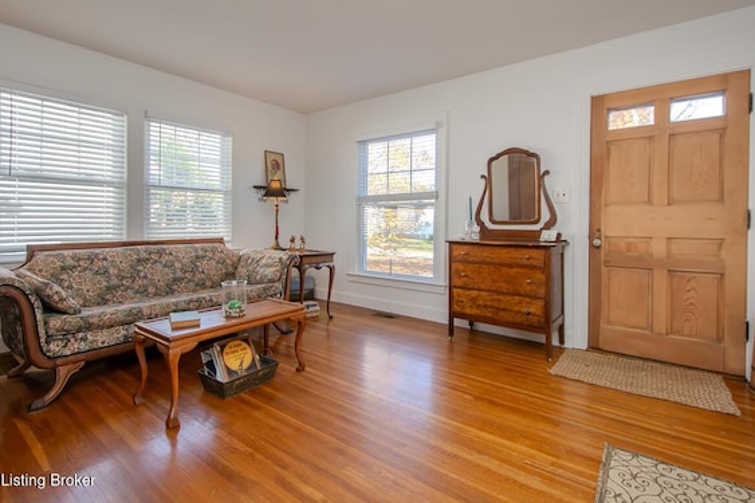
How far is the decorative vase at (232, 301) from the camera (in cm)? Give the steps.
Opposite edges: (234, 280), (234, 317)
Actual size ≈ 24.8 cm
Size in the image = 317 − 280 = 37 px
Focal length ≈ 390 px
Distance = focal length × actual size / size in the image = 390 × 24.8 / 37 = 261.4 cm
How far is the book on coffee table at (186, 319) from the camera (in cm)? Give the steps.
Opposite edges: (169, 321), (200, 318)
Actual size ≈ 18.4 cm
Size in the image = √((200 − 169)² + (321 − 318)²) = 31 px
Distance = focal length × actual size / size in the image = 390 × 18.4 / 31 = 231.5 cm
